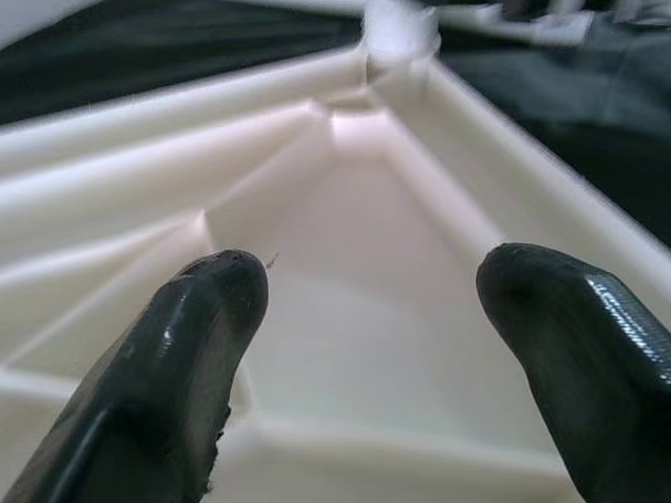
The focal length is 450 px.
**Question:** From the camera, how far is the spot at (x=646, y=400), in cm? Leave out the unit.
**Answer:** 5.5

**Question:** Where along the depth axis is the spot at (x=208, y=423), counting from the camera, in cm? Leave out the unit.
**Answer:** 7.0

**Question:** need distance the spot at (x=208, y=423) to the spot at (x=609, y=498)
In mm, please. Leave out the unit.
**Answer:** 59

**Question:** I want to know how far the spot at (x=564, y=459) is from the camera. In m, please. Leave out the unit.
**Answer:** 0.072

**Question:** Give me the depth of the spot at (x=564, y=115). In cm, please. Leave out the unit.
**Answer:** 29.2

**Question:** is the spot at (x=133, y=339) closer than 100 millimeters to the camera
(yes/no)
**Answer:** yes

